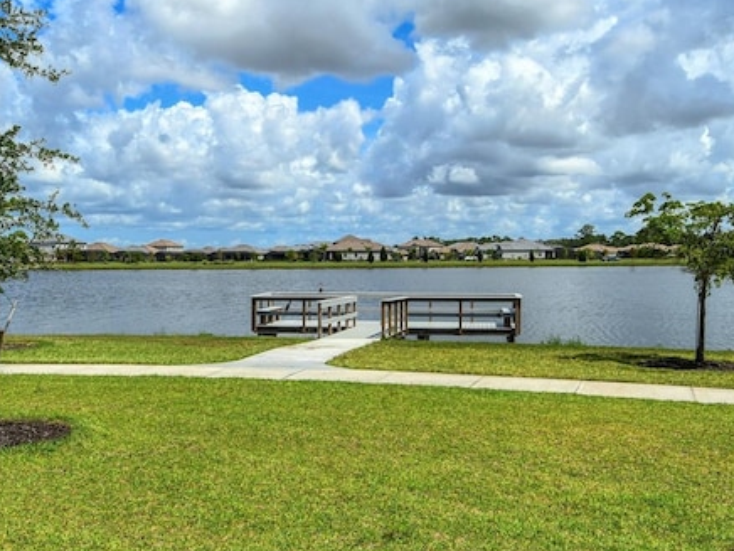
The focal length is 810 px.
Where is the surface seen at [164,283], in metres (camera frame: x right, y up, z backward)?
(-16.63, -0.71, -65.89)

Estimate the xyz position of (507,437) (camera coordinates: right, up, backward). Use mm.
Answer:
(1554, -1793, -9059)

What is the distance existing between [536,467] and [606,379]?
6.44 m

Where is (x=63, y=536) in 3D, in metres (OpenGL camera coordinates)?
(-2.20, -1.89, -5.78)

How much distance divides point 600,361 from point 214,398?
8458 mm

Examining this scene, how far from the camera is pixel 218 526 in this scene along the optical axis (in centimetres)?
604

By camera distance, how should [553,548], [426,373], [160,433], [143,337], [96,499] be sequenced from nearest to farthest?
1. [553,548]
2. [96,499]
3. [160,433]
4. [426,373]
5. [143,337]

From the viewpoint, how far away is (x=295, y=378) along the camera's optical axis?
44.4 ft

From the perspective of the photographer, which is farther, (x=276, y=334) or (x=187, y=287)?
(x=187, y=287)

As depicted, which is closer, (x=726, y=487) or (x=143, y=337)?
(x=726, y=487)

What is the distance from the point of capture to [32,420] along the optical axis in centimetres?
966

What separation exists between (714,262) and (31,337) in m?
17.0

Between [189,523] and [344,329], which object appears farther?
[344,329]

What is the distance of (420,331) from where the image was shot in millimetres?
24047

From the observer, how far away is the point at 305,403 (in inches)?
434

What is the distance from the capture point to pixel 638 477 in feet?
24.7

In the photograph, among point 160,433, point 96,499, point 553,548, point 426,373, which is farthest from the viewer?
point 426,373

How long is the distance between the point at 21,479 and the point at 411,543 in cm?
377

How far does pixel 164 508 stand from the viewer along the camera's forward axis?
21.2ft

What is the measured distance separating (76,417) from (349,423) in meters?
3.39

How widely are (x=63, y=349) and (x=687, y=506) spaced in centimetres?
1499

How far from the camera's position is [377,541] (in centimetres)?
575

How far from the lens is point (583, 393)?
1223 cm
